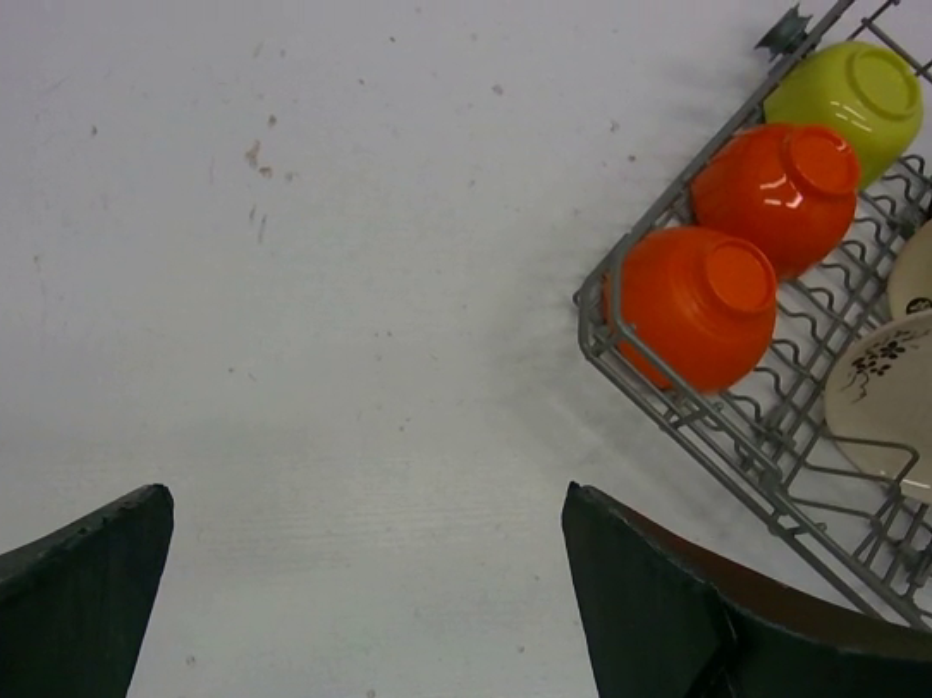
Suppose a camera move to centre the patterned plate at pixel column 881, row 385 is too small. Which side of centre will the patterned plate at pixel column 881, row 385 still be on, right or left?
right
When adding a border on one side to centre the patterned plate at pixel column 881, row 385, which side gets the border, left or right?
right
